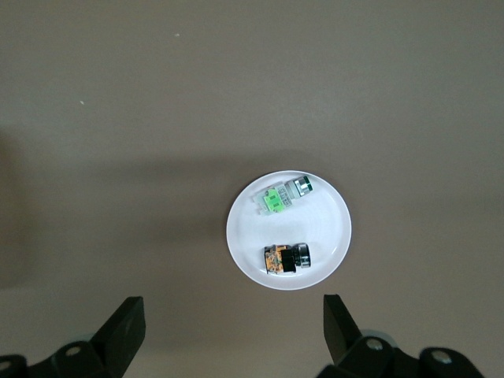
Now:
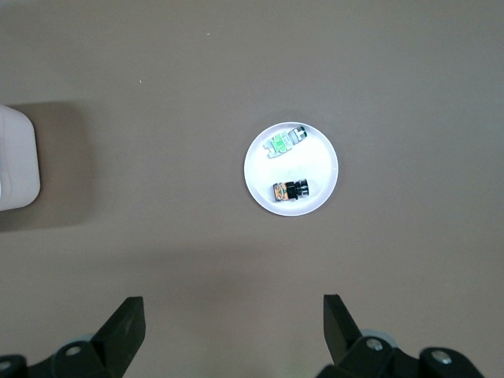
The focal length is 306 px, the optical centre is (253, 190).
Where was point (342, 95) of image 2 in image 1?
[363, 131]
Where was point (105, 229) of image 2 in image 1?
[48, 294]
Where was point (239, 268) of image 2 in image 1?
[220, 344]
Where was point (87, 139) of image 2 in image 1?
[15, 181]
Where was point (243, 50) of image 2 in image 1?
[227, 61]
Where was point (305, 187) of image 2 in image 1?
[307, 258]
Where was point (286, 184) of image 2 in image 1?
[281, 252]
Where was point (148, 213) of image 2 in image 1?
[103, 277]
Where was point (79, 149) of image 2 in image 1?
[5, 193]
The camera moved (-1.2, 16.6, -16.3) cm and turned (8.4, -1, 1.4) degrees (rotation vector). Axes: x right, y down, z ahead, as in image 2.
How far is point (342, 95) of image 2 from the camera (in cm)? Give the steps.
Match in image 1: (363, 131)
Lens distortion: small
Without the rotation = (363, 131) rotated by (-8.4, 1, -1.4) degrees = (366, 174)
Disparity in y = 174 - 95 = 79 px
Pixels from centre = 174 - 190 = -16 px
Depth = (focal length × move down - pixels from centre × move ahead) / disparity = (306 × 16.6 - (-16) × (-16.3)) / 79 = (5079.6 - 260.8) / 79 = 4818.8 / 79 = 61.0 cm
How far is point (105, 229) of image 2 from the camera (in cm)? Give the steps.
Match in image 1: (48, 294)
Lens distortion: small
Without the rotation = (48, 294) rotated by (-8.4, 1, -1.4) degrees = (46, 351)
Disparity in y = 351 - 229 = 122 px
Pixels from centre = 351 - 190 = 161 px
Depth = (focal length × move down - pixels from centre × move ahead) / disparity = (306 × 16.6 - 161 × (-16.3)) / 122 = (5079.6 - (-2624.3)) / 122 = 7703.9 / 122 = 63.1 cm
